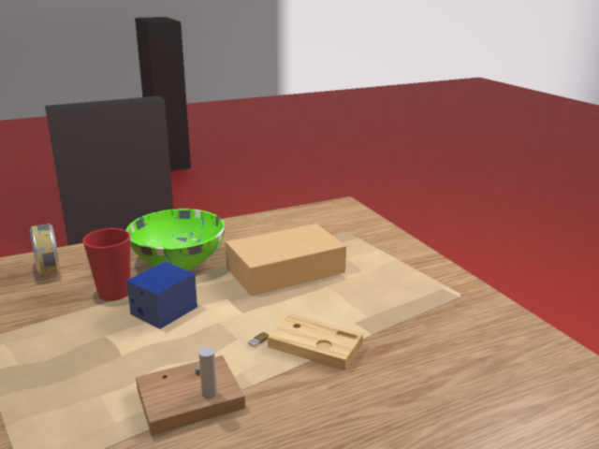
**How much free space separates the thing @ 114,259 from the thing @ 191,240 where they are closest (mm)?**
21

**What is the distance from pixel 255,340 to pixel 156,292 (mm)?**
156

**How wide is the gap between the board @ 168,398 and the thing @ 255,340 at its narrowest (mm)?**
56

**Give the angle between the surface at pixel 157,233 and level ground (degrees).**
54

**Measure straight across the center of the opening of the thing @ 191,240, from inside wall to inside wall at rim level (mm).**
160

